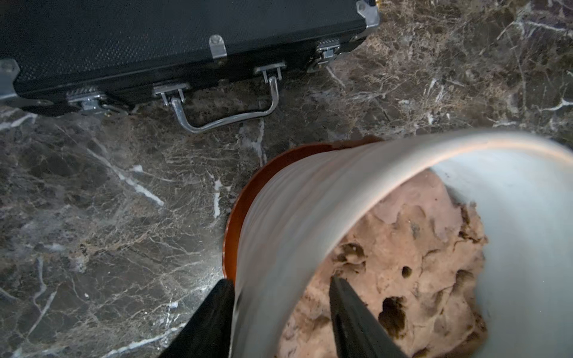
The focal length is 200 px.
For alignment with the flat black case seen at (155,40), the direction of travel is left.
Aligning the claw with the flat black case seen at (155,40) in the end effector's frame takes 9 cm to the left and 10 cm up.
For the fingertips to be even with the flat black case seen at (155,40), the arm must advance 11 cm.
